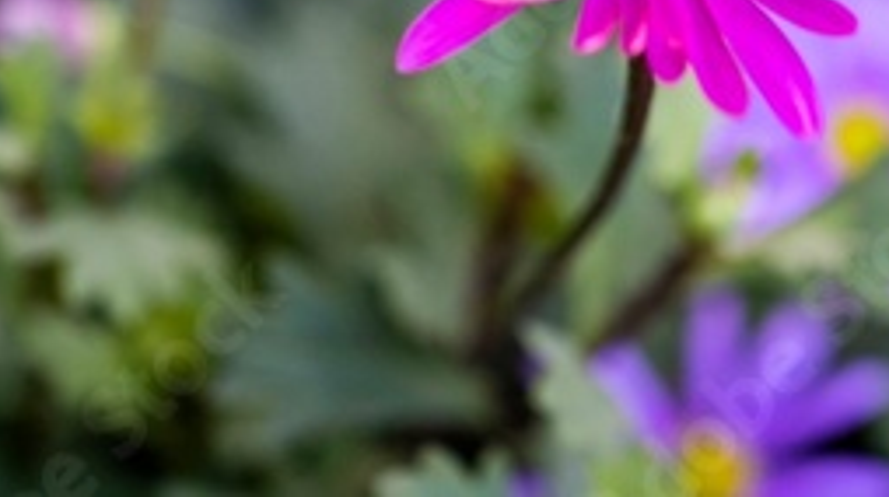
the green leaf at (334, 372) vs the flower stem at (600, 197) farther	green leaf
